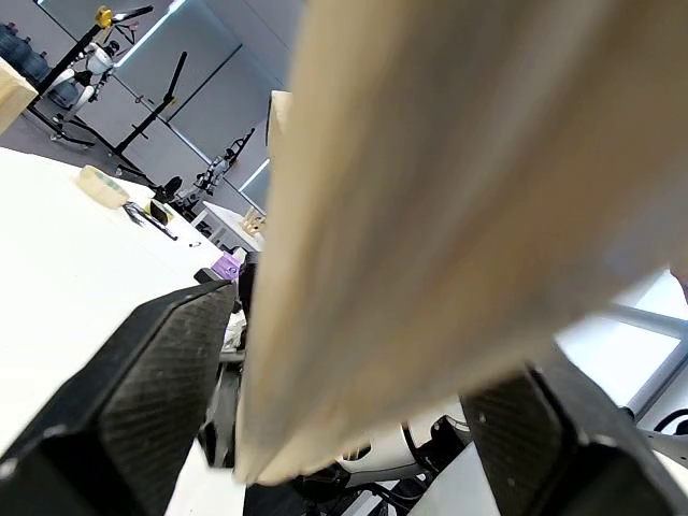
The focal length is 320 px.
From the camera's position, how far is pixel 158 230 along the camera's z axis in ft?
3.241

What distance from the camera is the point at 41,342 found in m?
0.353

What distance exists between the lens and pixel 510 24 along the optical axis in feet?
0.260

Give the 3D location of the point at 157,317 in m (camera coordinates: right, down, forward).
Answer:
(-0.038, 0.009, 0.067)

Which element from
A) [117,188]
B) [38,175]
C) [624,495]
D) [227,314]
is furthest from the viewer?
[117,188]

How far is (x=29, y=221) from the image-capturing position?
50.9 cm

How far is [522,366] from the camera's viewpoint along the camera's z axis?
0.062 metres

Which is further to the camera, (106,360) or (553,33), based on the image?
(553,33)

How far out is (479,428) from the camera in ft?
0.246

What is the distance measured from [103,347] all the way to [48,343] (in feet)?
1.363

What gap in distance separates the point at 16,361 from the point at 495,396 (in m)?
0.428

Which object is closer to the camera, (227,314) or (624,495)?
(624,495)

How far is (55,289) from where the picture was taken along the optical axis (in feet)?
1.432

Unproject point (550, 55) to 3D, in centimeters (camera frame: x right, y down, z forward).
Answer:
(5.2, -5.5, 8.2)

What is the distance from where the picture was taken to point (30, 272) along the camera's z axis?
16.62 inches

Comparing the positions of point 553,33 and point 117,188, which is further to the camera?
point 117,188

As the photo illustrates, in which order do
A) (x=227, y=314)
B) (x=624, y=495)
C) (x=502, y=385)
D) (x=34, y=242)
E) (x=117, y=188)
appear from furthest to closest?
(x=117, y=188) > (x=34, y=242) > (x=227, y=314) > (x=502, y=385) > (x=624, y=495)

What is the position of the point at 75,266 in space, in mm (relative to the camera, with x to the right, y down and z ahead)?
(-424, -14, 516)

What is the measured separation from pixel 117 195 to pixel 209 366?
0.945 m

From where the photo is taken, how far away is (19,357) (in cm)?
31.7

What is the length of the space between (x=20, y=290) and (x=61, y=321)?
57 millimetres
